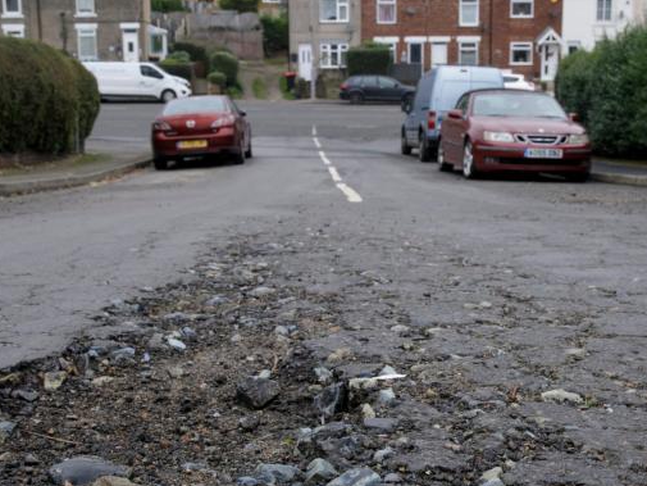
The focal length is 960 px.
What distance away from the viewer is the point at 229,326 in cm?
549

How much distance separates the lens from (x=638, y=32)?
18973 millimetres

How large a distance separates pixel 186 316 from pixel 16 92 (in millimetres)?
14183

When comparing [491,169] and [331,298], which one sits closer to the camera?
[331,298]

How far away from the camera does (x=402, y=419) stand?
373 centimetres

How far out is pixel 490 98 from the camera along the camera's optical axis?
17.7 m

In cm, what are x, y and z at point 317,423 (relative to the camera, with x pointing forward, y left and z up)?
(383, 2, -72)

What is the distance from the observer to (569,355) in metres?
4.66

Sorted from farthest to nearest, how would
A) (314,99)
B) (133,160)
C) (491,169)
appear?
(314,99), (133,160), (491,169)

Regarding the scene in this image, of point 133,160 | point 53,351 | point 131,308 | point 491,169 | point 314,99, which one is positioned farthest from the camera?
point 314,99

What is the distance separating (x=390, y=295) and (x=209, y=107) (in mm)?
16043

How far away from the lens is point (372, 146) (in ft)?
97.0

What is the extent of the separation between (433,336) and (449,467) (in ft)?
5.96

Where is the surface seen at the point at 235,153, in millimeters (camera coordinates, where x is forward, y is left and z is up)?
(21394, 1952, 1987)

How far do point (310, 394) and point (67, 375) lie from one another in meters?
1.23

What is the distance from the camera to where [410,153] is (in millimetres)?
25606

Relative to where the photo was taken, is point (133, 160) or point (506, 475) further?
point (133, 160)

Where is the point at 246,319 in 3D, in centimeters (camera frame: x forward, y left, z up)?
(561, 44, -45)

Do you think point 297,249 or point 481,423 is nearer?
point 481,423

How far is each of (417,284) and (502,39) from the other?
59964 millimetres

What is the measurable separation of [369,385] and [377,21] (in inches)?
2445

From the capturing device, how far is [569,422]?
3.70 metres

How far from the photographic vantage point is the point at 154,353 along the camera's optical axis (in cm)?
493
